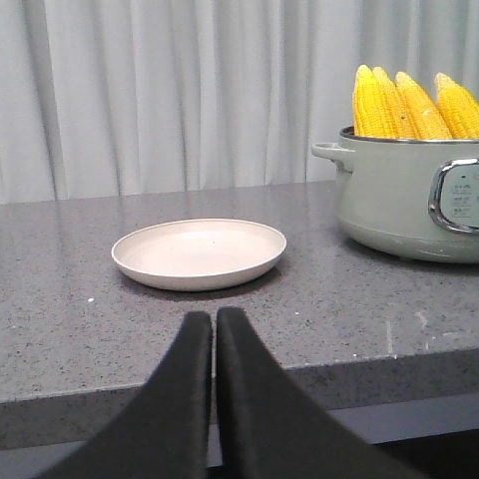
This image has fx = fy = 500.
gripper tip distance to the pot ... 42.4 centimetres.
